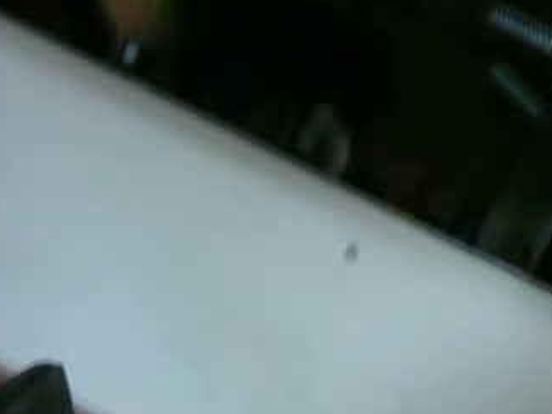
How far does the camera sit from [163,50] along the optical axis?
719mm

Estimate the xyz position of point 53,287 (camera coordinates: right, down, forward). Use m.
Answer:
(-0.272, 0.099, 0.711)

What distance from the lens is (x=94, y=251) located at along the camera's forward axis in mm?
705

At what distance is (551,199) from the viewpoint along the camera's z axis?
0.664 metres

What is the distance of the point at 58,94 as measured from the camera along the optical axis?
0.710 m

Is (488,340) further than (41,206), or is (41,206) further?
(41,206)

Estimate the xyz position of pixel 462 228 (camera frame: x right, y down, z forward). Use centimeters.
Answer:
(23.5, 2.7, 67.4)

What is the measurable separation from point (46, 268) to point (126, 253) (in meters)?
0.102

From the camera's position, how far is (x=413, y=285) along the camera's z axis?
659 millimetres

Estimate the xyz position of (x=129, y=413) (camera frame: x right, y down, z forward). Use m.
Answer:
(-0.177, 0.253, 0.703)

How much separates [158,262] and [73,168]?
0.517ft

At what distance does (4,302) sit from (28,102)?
251mm

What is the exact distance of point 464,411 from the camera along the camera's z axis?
0.655m

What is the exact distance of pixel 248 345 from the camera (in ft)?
2.248

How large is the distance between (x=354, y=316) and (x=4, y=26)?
56.7 cm

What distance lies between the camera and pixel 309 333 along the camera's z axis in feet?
2.218

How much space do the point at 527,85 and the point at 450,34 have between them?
116 millimetres

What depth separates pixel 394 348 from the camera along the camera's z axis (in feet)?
2.178

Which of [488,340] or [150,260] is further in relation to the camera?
[150,260]

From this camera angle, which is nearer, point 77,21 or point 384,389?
point 384,389

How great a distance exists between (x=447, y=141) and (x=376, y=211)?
12.8cm
